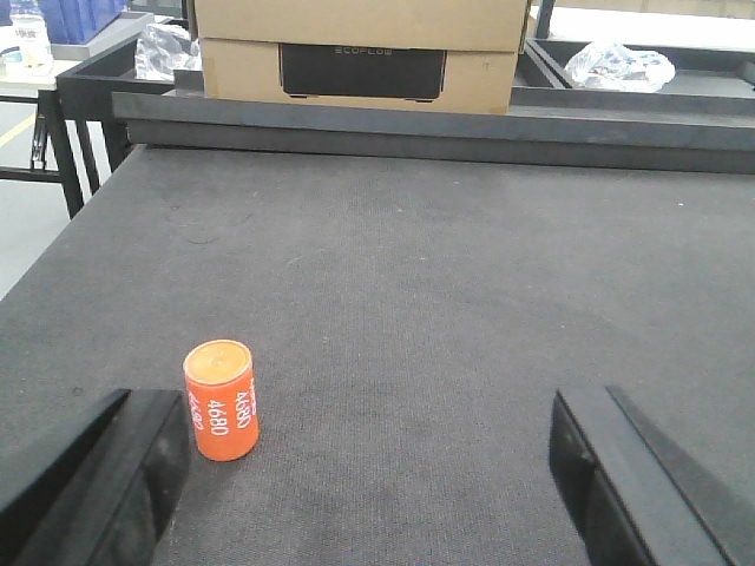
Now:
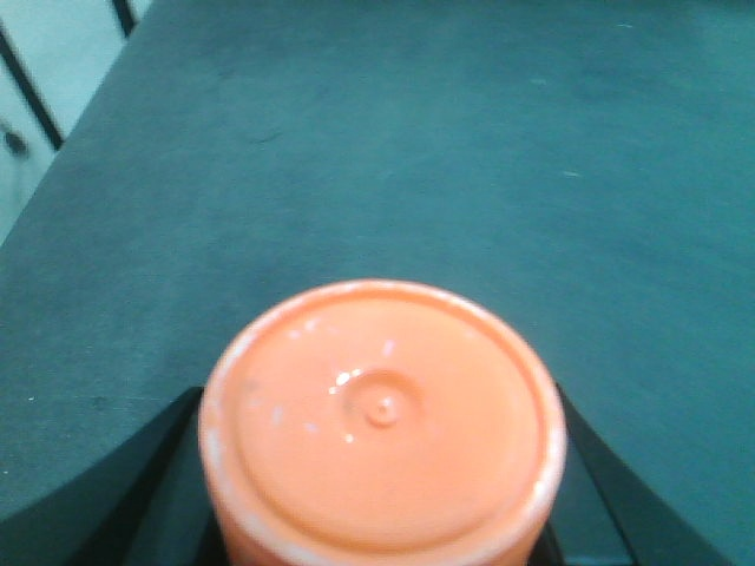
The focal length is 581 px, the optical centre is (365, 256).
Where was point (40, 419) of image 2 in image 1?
[28, 403]
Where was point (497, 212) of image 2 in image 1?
[372, 279]
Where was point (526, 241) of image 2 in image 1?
[392, 293]
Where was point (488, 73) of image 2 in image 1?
[366, 206]
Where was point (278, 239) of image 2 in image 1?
[216, 296]
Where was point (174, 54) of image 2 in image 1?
[136, 195]
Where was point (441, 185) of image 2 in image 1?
[334, 265]
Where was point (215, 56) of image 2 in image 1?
[168, 196]
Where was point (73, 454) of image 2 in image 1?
[55, 421]
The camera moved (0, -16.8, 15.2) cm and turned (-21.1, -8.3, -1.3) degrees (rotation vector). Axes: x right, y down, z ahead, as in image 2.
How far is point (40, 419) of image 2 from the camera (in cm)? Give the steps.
Match in image 1: (28, 403)
Lens distortion: small
Corrected for the turn = (28, 403) rotated by (21.1, 8.3, 1.3) degrees = (138, 177)
Parallax in y = 177 − 419 = -242 px
Pixels from centre = 177 − 256 = -79 px
Depth = (focal length × move down − pixels from centre × move ahead) / parallax = (581 × (-16.8) − (-79) × 15.2) / (-242) = (-9760.8 − (-1200.8)) / (-242) = -8560 / (-242) = 35.4 cm
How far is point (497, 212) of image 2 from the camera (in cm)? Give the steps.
Match in image 1: (372, 279)
Lens distortion: small
Corrected for the turn = (372, 279) rotated by (21.1, 8.3, 1.3) degrees = (463, 57)
Parallax in y = 57 − 212 = -155 px
Pixels from centre = 57 − 256 = -199 px
Depth = (focal length × move down − pixels from centre × move ahead) / parallax = (581 × (-16.8) − (-199) × 15.2) / (-155) = (-9760.8 − (-3024.8)) / (-155) = -6736 / (-155) = 43.5 cm
